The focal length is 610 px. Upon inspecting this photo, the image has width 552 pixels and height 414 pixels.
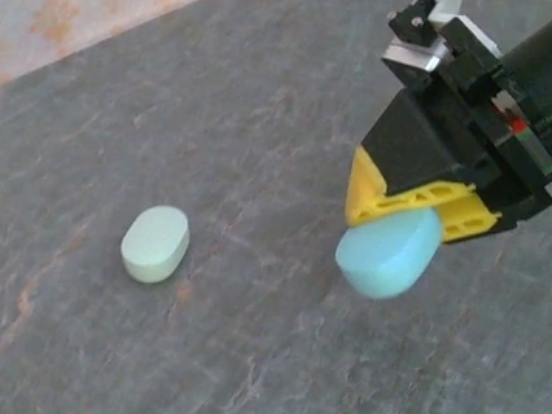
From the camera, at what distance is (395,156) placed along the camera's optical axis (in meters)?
0.305

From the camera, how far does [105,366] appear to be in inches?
14.83

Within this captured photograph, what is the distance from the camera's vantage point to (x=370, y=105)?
0.584 meters

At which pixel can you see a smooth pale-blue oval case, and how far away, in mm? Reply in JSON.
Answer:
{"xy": [390, 252], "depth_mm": 300}

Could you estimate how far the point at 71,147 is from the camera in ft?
1.753

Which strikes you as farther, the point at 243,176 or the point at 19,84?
the point at 19,84

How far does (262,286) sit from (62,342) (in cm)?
14.2

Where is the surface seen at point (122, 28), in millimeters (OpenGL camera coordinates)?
(-176, 205, -689)

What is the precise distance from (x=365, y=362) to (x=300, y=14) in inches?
17.85

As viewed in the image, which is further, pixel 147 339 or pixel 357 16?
pixel 357 16

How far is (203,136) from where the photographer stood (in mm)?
548

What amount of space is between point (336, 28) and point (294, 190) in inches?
10.49

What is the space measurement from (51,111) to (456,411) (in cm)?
43.9

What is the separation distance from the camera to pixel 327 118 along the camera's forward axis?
1.867ft

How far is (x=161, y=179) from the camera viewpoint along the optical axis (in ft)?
1.658

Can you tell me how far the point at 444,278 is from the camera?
1.436ft

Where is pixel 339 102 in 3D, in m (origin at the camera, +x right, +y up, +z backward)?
(0.058, 0.097, -0.588)

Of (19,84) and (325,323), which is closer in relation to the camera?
(325,323)
